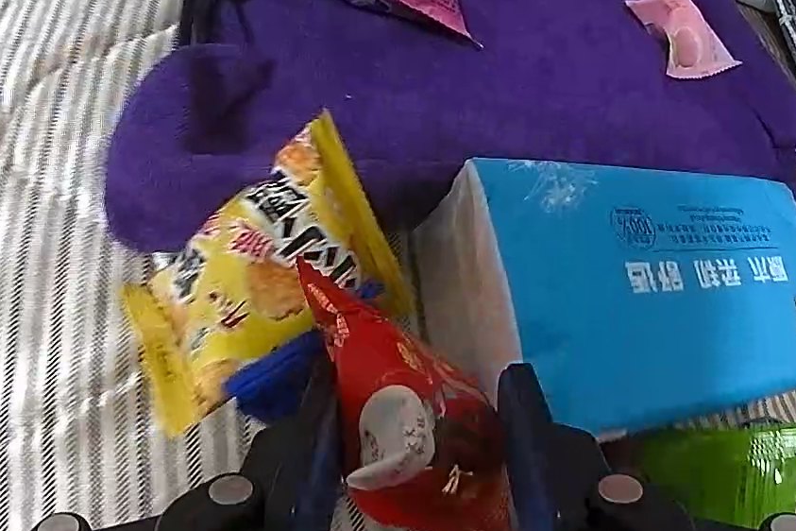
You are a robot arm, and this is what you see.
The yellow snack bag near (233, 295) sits 14 centimeters from the camera.
